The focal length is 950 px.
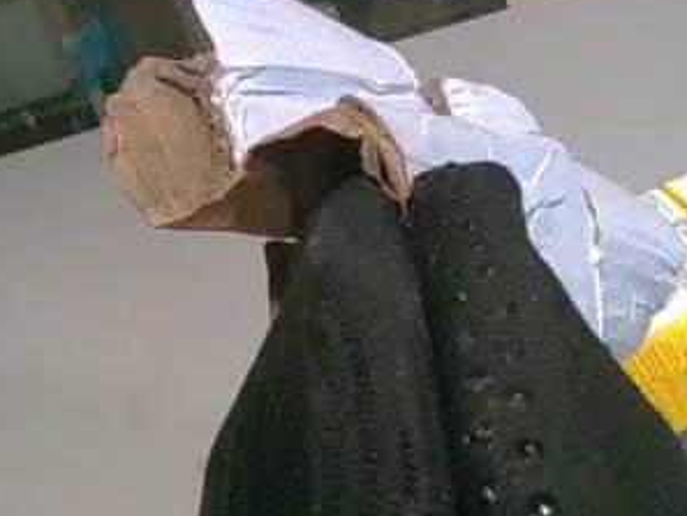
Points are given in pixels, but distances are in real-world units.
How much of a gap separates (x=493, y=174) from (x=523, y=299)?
2.8 cm

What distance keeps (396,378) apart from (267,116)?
2.59 inches

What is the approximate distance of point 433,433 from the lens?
0.065 metres

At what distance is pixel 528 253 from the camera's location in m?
0.082

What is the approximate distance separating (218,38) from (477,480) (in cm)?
8.9

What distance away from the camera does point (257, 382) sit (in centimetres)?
7.3

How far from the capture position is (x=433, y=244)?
0.083m

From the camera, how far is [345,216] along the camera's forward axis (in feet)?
0.287

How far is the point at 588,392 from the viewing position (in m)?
0.066

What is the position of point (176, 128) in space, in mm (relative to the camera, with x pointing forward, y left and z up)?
(130, 23, 18)

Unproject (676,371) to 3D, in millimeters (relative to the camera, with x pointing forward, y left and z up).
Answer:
(260, -90, -30)

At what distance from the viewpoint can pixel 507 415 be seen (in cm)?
6.4

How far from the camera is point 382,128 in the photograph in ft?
0.363

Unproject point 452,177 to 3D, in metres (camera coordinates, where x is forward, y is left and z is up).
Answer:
(0.097, -0.011, 0.008)

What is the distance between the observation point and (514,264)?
0.255 ft
